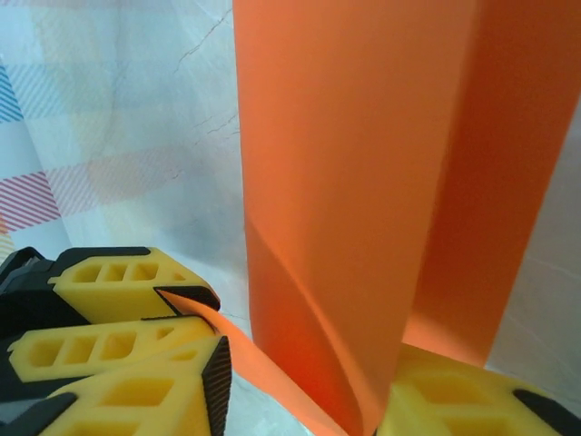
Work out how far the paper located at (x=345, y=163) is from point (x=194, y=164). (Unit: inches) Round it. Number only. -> 4
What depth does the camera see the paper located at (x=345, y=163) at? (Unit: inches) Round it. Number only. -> 3
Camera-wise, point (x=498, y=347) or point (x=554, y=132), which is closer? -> point (x=554, y=132)
